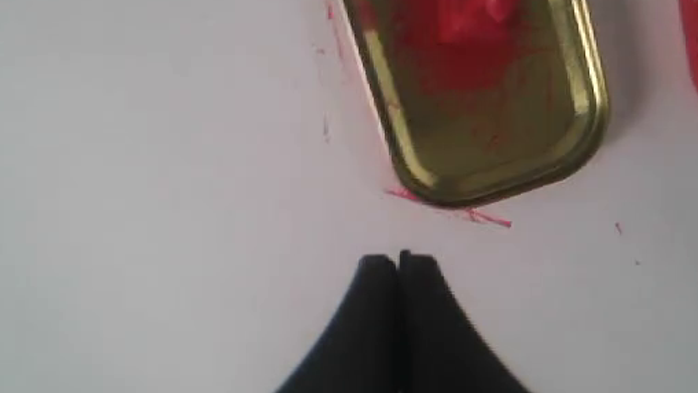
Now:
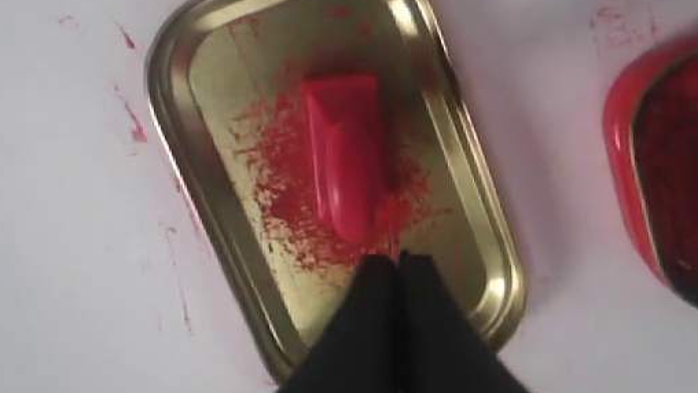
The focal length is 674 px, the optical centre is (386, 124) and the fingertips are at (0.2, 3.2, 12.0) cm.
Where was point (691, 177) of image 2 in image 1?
out of view
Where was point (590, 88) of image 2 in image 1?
out of view
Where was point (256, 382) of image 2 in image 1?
[378, 195]
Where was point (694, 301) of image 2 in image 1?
out of view
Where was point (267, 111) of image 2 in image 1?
out of view
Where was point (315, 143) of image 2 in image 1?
out of view
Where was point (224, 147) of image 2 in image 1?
out of view
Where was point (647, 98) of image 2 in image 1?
out of view
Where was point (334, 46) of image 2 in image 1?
out of view
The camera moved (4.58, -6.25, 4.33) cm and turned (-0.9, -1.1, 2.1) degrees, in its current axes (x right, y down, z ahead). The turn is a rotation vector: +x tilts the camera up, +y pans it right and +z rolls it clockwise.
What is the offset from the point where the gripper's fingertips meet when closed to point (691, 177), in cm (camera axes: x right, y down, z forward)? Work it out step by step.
Same point in image 1: out of view, so can't triangulate
Depth ≈ 21.0 cm
Right of the camera = (x - centre x) * depth / focal length = (691 - 386) * 21.0 / 674 = 9.5 cm
Down from the camera = (y - centre y) * depth / focal length = (177 - 124) * 21.0 / 674 = 1.7 cm
Offset = (right, down, depth) - fingertips = (9.5, 1.7, 21.0) - (0.2, 3.2, 12.0) = (9.3, -1.5, 9.0) cm
Would the fingertips close on that exact spot? no
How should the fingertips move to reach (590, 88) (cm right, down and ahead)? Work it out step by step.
Same point in image 1: out of view, so can't triangulate
Depth ≈ 21.2 cm
Right of the camera = (x - centre x) * depth / focal length = (590 - 386) * 21.2 / 674 = 6.4 cm
Down from the camera = (y - centre y) * depth / focal length = (88 - 124) * 21.2 / 674 = -1.1 cm
Offset = (right, down, depth) - fingertips = (6.4, -1.1, 21.2) - (0.2, 3.2, 12.0) = (6.2, -4.3, 9.2) cm
Would the fingertips close on that exact spot? no
